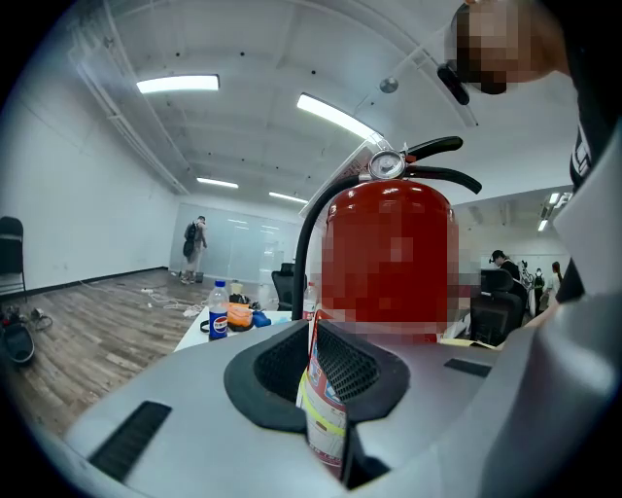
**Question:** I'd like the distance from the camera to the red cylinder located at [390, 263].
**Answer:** Around 4.0 inches.

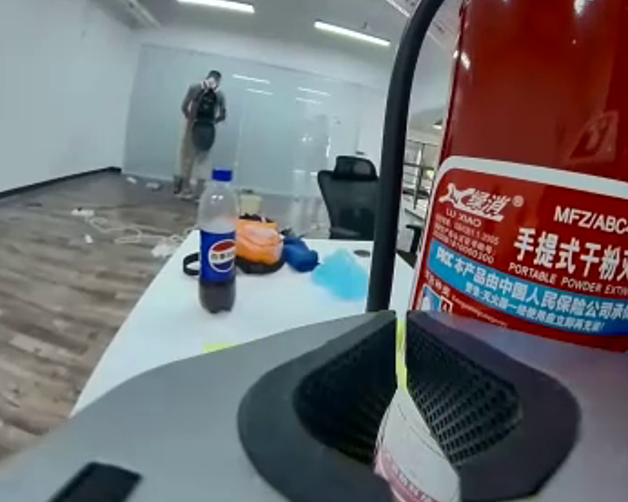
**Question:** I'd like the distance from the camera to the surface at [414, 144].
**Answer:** Around 197.7 inches.

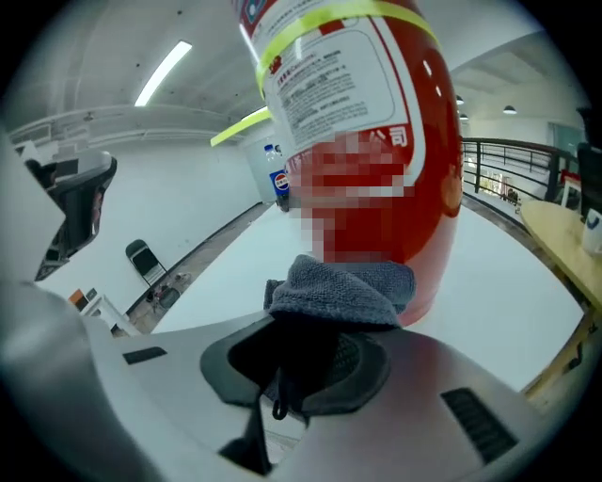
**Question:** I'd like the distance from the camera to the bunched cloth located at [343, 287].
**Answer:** Around 3.3 inches.

